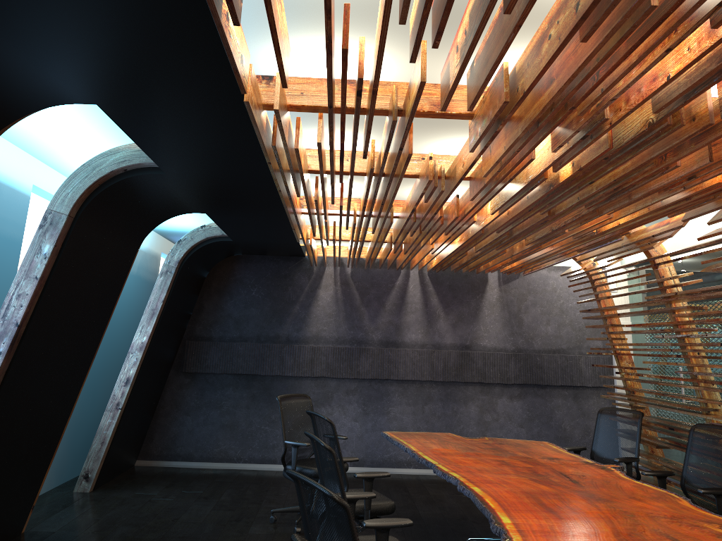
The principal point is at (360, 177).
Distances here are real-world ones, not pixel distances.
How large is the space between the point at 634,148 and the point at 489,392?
21.8ft

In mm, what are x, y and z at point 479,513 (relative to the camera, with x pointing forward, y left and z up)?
(6870, -1312, -3737)

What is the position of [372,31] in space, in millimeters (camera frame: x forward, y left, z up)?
(3648, -69, 865)

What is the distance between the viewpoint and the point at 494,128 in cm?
337

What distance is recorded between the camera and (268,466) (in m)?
8.84

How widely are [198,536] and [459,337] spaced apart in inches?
190

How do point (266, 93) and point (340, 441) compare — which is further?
point (340, 441)

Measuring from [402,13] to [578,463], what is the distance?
4.90 metres

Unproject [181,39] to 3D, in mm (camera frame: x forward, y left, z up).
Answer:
(2718, 789, 607)

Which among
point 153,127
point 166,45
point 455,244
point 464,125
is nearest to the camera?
point 166,45

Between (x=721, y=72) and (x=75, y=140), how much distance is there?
538cm

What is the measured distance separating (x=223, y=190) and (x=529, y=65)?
131 inches

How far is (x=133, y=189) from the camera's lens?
5213mm

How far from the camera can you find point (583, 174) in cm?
410

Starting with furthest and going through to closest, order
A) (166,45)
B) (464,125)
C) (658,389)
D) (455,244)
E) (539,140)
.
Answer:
(658,389), (455,244), (464,125), (539,140), (166,45)

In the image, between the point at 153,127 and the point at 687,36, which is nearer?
the point at 687,36

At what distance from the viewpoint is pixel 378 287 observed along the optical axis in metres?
9.57

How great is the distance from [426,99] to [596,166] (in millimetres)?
1217

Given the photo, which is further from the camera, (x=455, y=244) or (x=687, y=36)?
(x=455, y=244)

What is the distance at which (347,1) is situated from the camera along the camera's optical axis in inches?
132

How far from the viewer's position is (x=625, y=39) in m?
2.32

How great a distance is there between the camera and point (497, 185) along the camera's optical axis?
4448mm

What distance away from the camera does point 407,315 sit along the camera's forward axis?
9468mm
